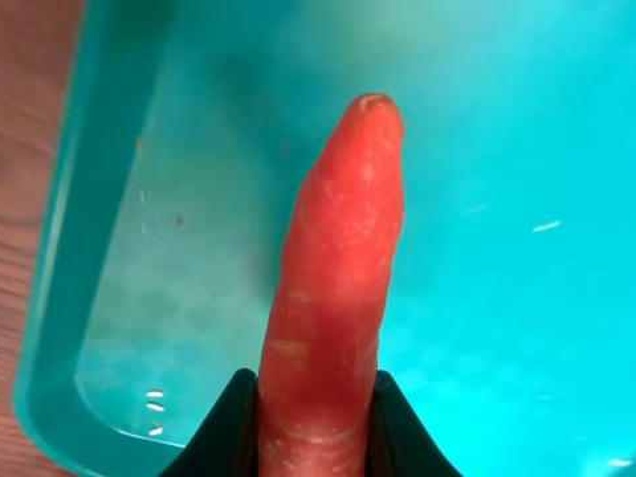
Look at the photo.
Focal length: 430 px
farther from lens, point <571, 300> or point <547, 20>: point <571, 300>
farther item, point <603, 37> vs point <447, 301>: point <447, 301>
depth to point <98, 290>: 5.9 inches
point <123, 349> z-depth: 6.4 inches
